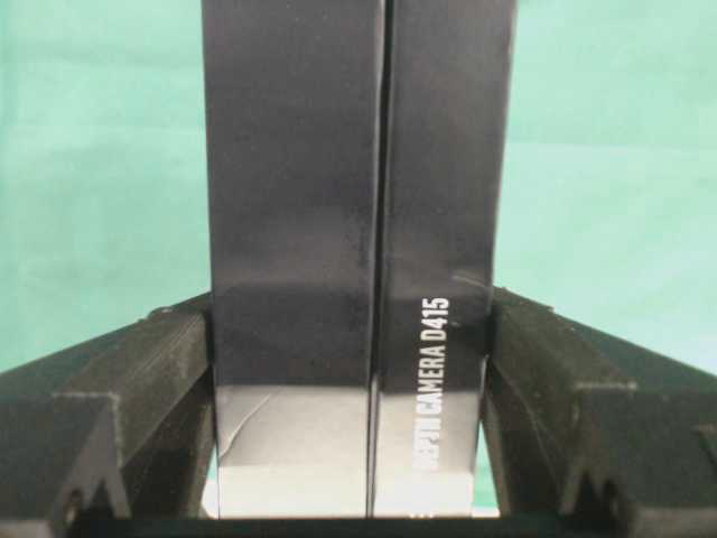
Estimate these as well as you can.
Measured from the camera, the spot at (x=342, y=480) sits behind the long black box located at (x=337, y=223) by 2.5 centimeters.
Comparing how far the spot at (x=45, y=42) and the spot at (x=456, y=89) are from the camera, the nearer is the spot at (x=456, y=89).
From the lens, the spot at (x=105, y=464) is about 9.2 centimeters away.
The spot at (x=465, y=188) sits 11.9 centimeters from the camera.
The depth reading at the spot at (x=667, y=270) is 42.3 centimeters.
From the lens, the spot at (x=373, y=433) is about 14.3 centimeters away.
